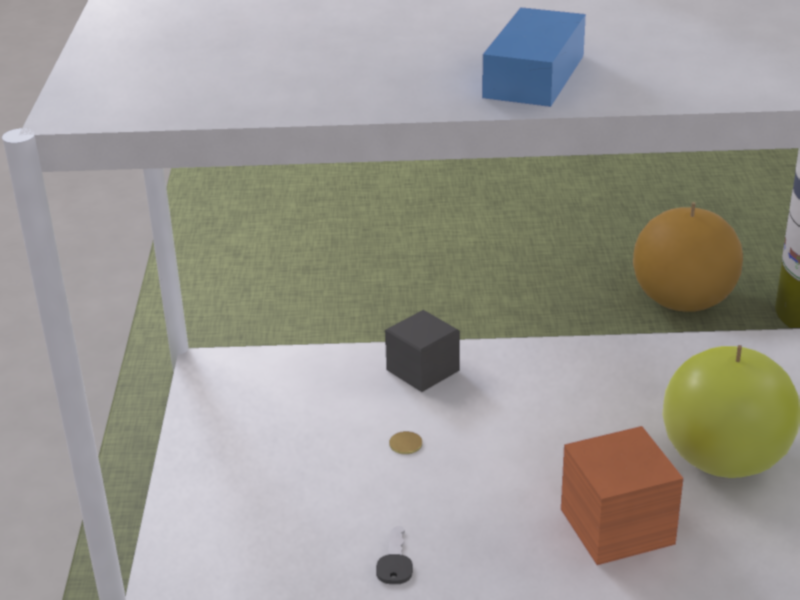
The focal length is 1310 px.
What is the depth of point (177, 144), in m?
0.520
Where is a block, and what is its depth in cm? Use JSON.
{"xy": [533, 56], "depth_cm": 52.1}
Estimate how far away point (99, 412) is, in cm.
201.8
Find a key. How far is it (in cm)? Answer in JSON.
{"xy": [395, 561], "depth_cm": 69.8}
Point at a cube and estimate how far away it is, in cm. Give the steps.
Location: (422, 350)
Edges: (387, 369), (459, 331)
Apparent size = √((459 - 387)² + (369 - 331)²) = 81 px
Physical size ≈ 5.4 cm
Distance from the camera = focal length · physical size / apparent size = 1310 · 5.4 / 81 = 87.3 cm
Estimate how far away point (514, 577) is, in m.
0.690
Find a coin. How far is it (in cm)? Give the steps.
Location: (405, 442)
Edges: (389, 443), (422, 443)
Apparent size = 422 - 389 = 33 px
Physical size ≈ 2.0 cm
Distance from the camera = focal length · physical size / apparent size = 1310 · 2.0 / 33 = 79.4 cm
